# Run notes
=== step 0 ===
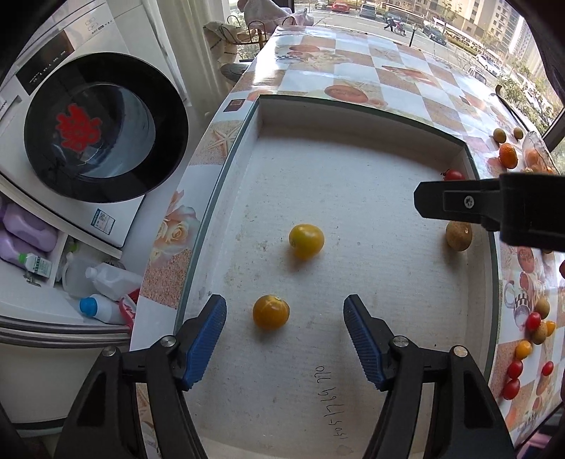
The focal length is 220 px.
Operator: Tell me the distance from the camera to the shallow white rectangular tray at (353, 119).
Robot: The depth is 0.168 m.
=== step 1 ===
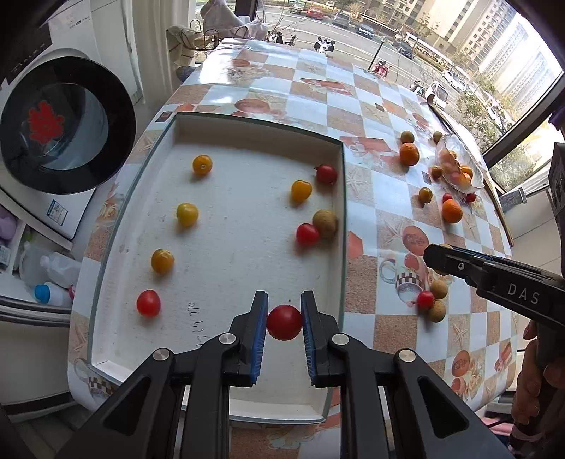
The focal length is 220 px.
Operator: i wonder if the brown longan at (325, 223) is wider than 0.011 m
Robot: yes
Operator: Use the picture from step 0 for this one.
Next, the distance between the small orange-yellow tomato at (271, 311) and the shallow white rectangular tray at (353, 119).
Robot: Roughly 0.172 m in a straight line.
